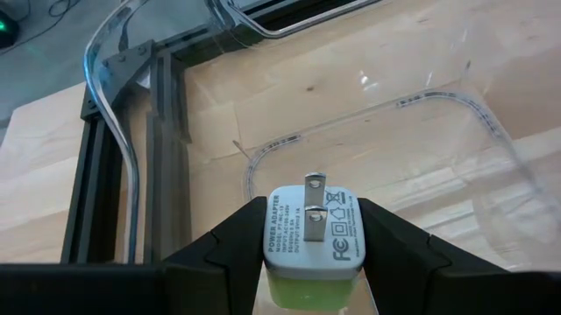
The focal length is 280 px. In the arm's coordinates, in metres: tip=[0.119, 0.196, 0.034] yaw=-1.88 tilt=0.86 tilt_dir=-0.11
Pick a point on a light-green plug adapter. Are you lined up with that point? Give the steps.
Light-green plug adapter: pixel (312, 236)
Going straight down, the gripper lands at: (309, 209)
Gap right in the picture ≈ 0.004 m
Gap up in the picture ≈ -0.015 m
Picture right, in the arm's axes = (cos(yaw), sin(yaw)) = (cos(-1.88), sin(-1.88)) = (-0.304, -0.953)
Picture up, in the arm's axes = (-sin(yaw), cos(yaw)) = (0.953, -0.304)
Move = gap right × picture right + gap up × picture up = 0.004 × (-0.304, -0.953) + (-0.015) × (0.953, -0.304) = (-0.016, 0.001) m
Goal = tip + move = (0.119, 0.196) + (-0.016, 0.001) = (0.103, 0.197) m
Distance to move = √((-0.016)² + 0.001²) = 0.016 m
Lined up (within 0.02 m)? 0.016 < 0.02, so yes
